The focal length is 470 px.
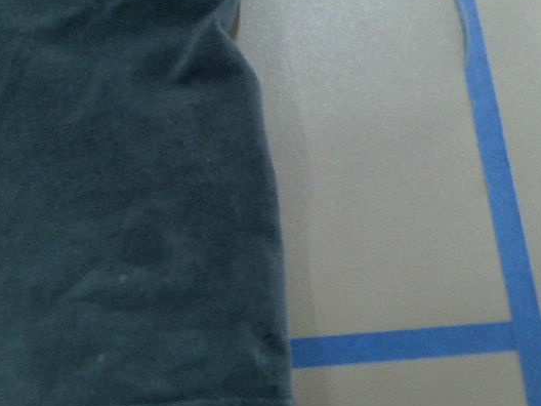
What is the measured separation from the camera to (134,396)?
6.22 inches

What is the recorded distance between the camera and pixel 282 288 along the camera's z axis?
0.164 metres

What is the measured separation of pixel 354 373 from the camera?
6.43 inches

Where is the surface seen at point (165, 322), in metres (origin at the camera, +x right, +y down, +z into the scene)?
(-0.036, 0.041, 0.163)

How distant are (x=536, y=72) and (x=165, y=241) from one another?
155mm

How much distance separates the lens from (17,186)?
177mm

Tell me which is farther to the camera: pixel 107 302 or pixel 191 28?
pixel 191 28

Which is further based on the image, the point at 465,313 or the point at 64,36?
the point at 64,36

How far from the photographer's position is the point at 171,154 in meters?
0.174

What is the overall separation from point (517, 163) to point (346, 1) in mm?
93

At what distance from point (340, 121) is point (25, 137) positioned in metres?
0.122

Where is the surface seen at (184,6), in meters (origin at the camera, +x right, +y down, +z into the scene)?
(-0.034, -0.079, 0.189)

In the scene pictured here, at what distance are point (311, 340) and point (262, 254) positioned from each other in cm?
3.5

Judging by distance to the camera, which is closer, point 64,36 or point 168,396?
point 168,396

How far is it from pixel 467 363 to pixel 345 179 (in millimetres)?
75

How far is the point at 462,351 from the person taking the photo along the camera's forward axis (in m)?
0.163

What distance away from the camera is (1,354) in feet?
0.537

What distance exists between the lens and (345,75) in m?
0.188

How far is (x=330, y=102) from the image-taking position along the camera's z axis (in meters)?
0.186

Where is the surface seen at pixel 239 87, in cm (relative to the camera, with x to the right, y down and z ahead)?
(-1.2, -4.4, 17.8)

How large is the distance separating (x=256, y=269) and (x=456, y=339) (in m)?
0.073
